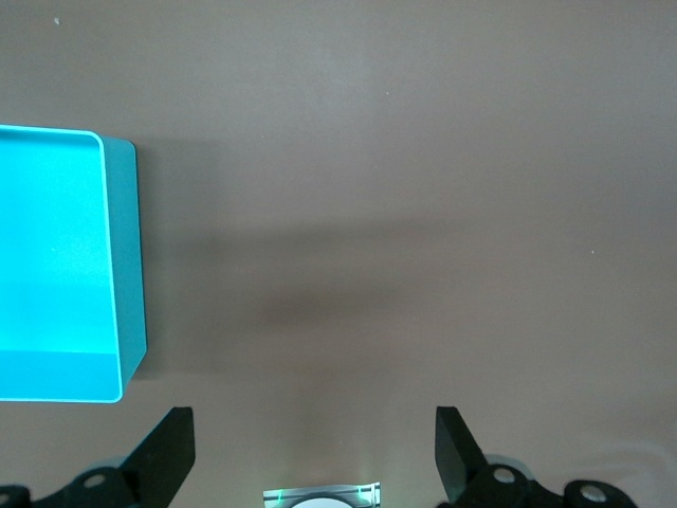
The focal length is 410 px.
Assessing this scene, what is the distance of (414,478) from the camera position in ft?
2.28

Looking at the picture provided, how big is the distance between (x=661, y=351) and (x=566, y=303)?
19.7 centimetres

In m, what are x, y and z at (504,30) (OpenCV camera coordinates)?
(0.197, -0.277, 0.493)

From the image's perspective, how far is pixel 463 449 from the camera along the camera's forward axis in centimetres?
11.8

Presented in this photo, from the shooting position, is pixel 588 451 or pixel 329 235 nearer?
pixel 329 235

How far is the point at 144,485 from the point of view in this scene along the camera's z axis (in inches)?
4.50

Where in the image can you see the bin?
[124,265]

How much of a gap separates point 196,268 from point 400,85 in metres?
0.36

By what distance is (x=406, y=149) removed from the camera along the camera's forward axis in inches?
20.81

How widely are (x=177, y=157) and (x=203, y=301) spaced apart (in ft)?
0.64

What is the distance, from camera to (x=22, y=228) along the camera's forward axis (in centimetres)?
52.2

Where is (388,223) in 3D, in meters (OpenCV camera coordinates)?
(0.064, -0.047, 0.557)

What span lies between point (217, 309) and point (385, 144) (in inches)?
12.68

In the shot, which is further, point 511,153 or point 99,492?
point 511,153

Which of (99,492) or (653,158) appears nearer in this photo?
(99,492)

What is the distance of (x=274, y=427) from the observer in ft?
2.11

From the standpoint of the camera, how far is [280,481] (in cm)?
67.8

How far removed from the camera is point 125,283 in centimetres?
48.6
